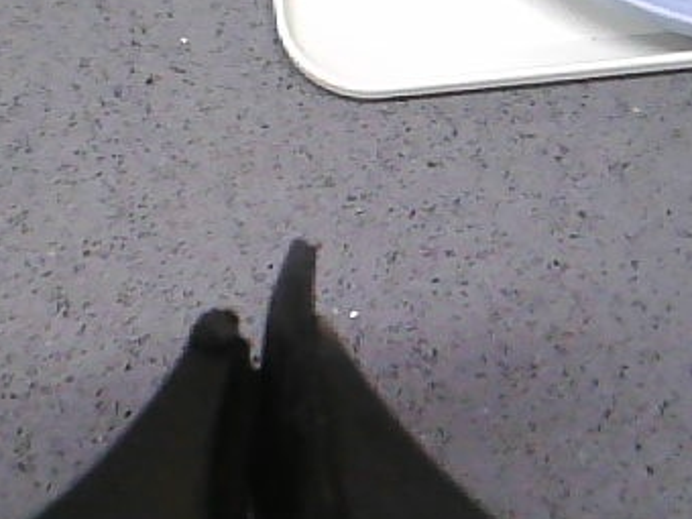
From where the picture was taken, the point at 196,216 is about 13.5 in away.
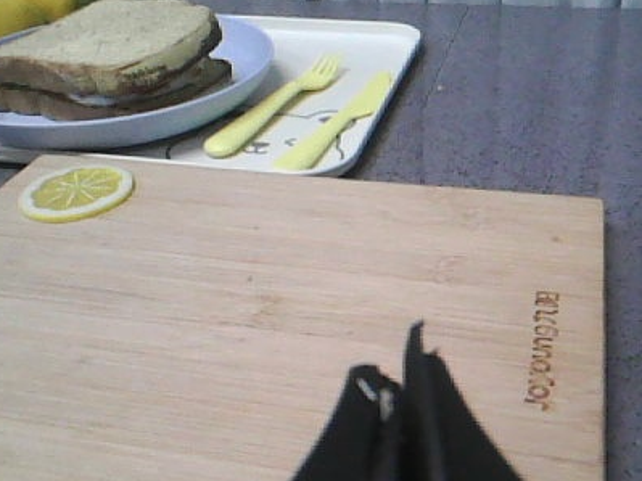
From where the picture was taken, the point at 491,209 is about 15.7 in away.
